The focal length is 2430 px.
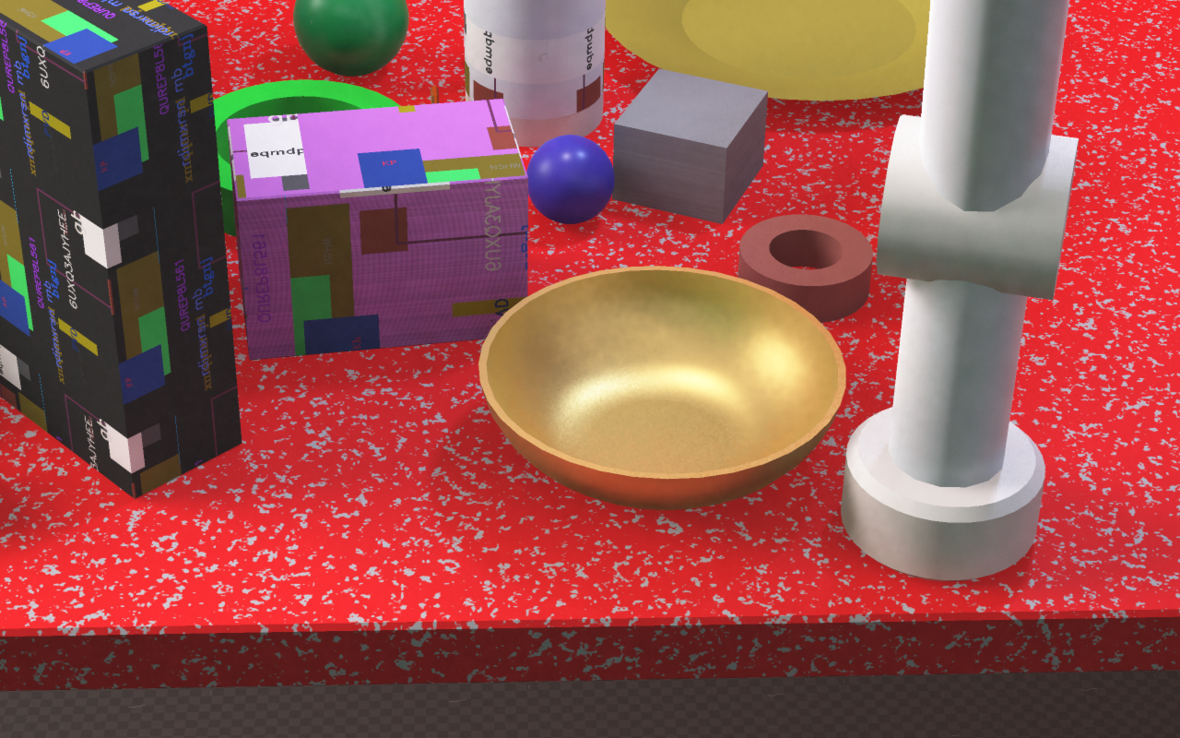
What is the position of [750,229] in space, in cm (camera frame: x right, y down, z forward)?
(7.0, -6.1, 106.0)

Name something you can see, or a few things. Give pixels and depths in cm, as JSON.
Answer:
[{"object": "ball", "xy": [570, 179], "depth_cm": 107.0}, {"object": "block", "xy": [690, 145], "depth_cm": 108.2}]

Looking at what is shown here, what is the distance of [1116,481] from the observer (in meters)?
0.949

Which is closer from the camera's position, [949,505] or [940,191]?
[940,191]

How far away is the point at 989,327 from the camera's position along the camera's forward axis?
84.6cm

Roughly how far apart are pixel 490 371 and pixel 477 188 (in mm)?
82

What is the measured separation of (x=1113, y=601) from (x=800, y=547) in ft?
0.381

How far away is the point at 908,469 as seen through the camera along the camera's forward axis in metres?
0.891

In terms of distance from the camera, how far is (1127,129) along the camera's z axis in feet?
3.855

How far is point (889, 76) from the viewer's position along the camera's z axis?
1192 millimetres

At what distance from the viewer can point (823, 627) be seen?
0.882m

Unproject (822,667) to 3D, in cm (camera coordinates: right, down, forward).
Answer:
(8.6, 11.0, 89.3)

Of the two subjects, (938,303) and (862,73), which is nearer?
(938,303)

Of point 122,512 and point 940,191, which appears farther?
point 122,512

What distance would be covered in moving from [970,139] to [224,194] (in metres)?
0.401

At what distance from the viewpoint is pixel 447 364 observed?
39.59 inches

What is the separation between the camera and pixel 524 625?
2.874ft

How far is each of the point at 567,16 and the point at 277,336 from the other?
0.730ft
